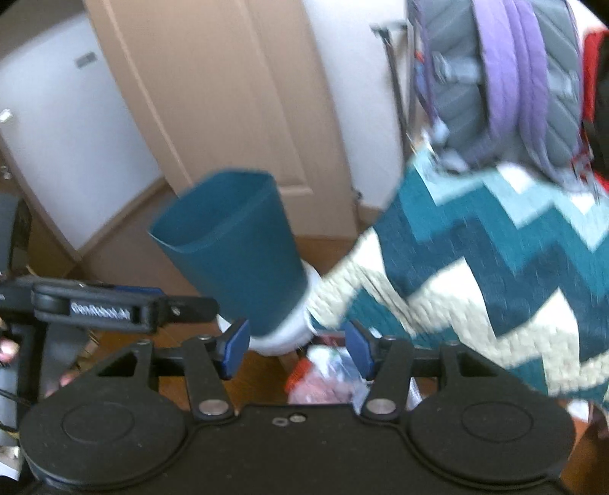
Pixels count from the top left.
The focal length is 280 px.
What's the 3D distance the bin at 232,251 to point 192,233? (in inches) 8.8 inches.
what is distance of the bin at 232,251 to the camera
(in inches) 17.5 inches.
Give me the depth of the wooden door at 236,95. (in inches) 29.3 inches.
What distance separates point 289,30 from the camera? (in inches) 21.5 inches.
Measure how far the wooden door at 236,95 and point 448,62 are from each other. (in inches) 24.3 inches.
